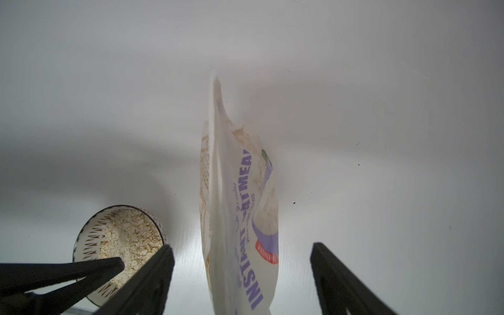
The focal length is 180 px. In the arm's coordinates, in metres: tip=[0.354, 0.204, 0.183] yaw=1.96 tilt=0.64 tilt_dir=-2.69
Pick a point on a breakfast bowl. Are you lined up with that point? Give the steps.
Breakfast bowl: at (120, 234)
Where the gripper would land if it went straight down: (252, 213)
Gap right in the picture ≈ -0.190 m
Gap up in the picture ≈ -0.029 m
Picture right, in the arm's axes = (cos(yaw), sin(yaw)) = (cos(1.96), sin(1.96)) = (-0.379, 0.925)
Picture up, in the arm's axes = (-sin(yaw), cos(yaw)) = (-0.925, -0.379)
Move = gap right * picture right + gap up * picture up = -0.190 * (-0.379, 0.925) + (-0.029) * (-0.925, -0.379) = (0.099, -0.165) m
Goal = tip + move = (0.354, 0.204) + (0.099, -0.165) = (0.453, 0.039) m
Length of the move = sqrt(0.099^2 + (-0.165)^2) = 0.192 m
Lined up (within 0.02 m)? 0.192 >= 0.02, so no
